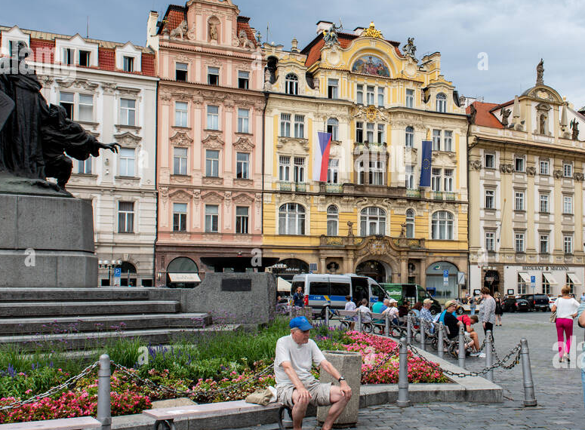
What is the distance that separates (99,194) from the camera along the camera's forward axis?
43614mm

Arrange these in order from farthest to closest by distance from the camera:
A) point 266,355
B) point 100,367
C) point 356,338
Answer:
point 356,338, point 266,355, point 100,367

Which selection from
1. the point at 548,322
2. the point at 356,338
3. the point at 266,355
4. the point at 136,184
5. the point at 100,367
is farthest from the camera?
the point at 136,184

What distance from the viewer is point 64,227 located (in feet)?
42.2

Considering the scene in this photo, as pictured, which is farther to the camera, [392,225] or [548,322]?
[392,225]

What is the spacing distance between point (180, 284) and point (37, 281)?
1197 inches

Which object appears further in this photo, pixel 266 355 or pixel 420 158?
pixel 420 158

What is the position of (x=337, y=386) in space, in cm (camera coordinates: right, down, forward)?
(46, 172, 780)

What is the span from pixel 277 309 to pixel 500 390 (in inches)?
340

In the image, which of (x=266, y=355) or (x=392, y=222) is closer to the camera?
(x=266, y=355)

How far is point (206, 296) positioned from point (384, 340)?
3414mm

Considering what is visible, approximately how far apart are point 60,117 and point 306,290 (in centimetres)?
2195

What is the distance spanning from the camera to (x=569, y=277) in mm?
55696

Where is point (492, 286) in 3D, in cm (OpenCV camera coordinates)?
(1400, 501, 5325)

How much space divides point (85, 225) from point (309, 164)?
36.0m

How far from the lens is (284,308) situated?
18.2 m

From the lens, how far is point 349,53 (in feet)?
165

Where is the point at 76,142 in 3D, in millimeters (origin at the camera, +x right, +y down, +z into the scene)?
(-3864, -1305, 14373)

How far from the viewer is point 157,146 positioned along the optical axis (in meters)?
45.0

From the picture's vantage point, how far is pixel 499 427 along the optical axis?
8.48m

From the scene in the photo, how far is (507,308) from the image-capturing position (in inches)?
1814

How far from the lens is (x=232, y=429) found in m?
8.13

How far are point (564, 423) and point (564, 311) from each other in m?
8.26
